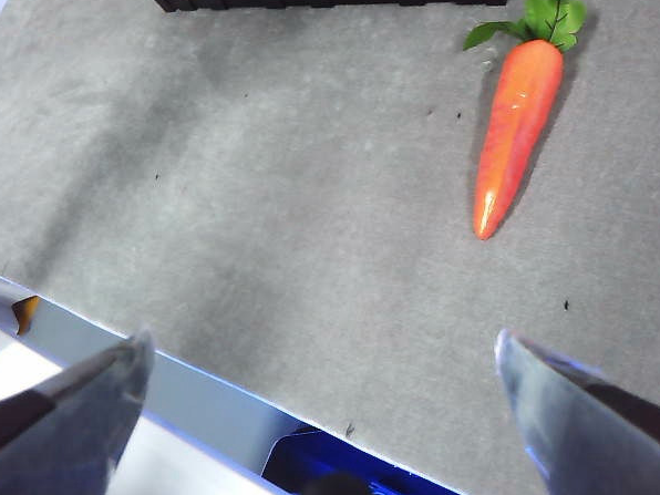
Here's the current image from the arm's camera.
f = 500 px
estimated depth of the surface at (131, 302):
45.4 centimetres
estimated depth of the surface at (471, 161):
37.2 centimetres
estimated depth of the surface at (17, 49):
70.9 centimetres
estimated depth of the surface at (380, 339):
35.1 centimetres
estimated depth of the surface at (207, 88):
51.7 centimetres
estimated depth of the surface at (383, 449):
32.4 centimetres
